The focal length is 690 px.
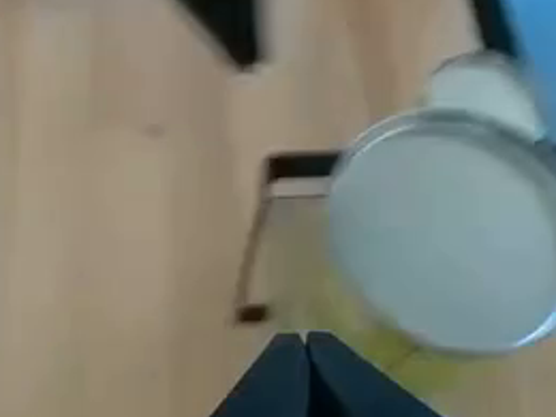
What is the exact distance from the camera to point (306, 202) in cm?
27.7

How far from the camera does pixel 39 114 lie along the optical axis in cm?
46.1

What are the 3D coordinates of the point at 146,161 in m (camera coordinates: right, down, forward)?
(-0.087, -0.031, 0.455)

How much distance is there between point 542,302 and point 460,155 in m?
0.046

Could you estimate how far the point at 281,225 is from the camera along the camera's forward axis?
280 millimetres

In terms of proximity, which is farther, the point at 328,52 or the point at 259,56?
the point at 328,52

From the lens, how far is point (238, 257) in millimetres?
432

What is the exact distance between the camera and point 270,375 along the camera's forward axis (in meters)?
0.087

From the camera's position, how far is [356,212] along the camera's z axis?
190 millimetres

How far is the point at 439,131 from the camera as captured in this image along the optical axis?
201 mm

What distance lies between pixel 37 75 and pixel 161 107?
0.295ft

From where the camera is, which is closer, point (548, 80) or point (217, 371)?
point (217, 371)

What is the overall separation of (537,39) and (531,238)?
174.9 centimetres

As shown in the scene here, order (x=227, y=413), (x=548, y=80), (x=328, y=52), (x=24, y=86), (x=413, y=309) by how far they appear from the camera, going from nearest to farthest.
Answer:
(x=227, y=413), (x=413, y=309), (x=24, y=86), (x=328, y=52), (x=548, y=80)

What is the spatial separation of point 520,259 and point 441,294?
25 mm

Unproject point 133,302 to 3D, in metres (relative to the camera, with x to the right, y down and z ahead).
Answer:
(-0.087, 0.057, 0.409)

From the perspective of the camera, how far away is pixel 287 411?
0.076 metres

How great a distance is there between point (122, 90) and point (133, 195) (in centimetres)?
8.2

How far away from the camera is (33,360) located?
0.386 meters

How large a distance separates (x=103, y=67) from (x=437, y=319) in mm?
369

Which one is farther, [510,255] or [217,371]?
[217,371]

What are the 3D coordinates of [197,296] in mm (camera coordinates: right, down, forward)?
(-49, 53, 417)

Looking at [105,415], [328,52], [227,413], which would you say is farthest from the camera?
[328,52]
